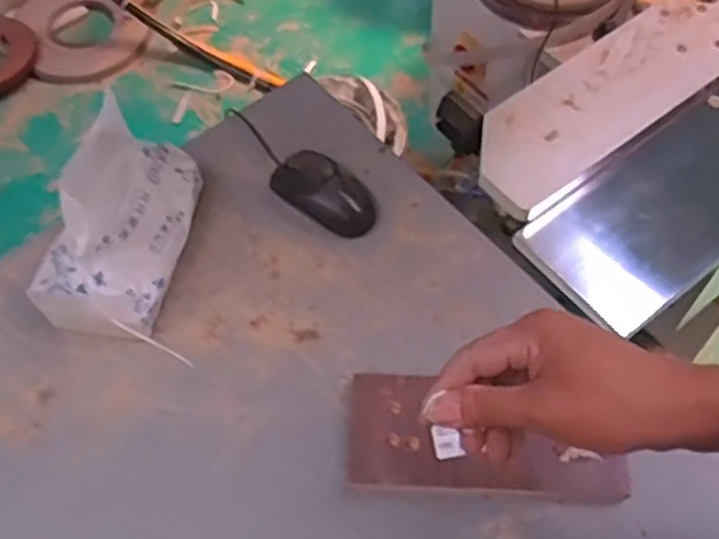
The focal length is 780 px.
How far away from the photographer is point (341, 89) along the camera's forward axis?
1503mm

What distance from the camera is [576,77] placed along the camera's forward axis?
770 millimetres

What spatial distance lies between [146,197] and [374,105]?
86.1 centimetres

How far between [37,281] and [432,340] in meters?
0.330

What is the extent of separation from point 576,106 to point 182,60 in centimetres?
152.1

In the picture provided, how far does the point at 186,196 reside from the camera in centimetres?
71.6

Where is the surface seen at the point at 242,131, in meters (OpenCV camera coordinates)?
(-0.118, -0.140, 0.790)

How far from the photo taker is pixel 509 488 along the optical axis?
59.1cm

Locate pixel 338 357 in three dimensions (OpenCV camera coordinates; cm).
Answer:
(-1.8, 7.5, 66.2)

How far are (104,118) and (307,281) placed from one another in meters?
0.218

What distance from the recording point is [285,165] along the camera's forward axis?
740 millimetres

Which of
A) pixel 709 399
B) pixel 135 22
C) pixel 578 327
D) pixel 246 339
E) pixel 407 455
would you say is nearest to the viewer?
pixel 709 399

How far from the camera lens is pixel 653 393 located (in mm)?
421

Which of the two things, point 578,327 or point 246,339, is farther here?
point 246,339

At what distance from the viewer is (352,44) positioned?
6.766ft

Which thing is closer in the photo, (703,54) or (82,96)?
(703,54)

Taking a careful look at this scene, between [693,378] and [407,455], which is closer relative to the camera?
[693,378]

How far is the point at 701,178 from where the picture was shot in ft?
2.411

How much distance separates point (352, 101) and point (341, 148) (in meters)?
0.756

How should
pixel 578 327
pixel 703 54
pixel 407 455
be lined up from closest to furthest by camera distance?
pixel 578 327 < pixel 407 455 < pixel 703 54

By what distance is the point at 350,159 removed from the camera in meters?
0.762

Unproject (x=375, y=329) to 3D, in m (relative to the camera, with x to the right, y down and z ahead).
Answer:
(0.014, 0.052, 0.673)

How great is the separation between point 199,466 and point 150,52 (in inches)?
65.31
